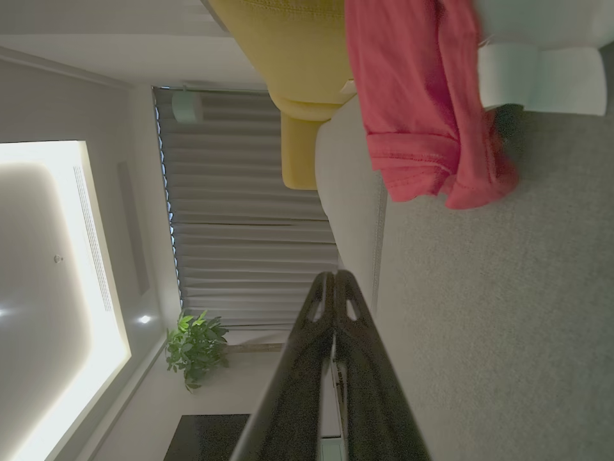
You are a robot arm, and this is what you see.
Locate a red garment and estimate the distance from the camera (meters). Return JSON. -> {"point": [426, 109], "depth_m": 0.18}
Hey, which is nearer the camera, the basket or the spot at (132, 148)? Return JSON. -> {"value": null}
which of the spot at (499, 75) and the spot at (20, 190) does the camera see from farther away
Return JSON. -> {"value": "spot at (20, 190)"}
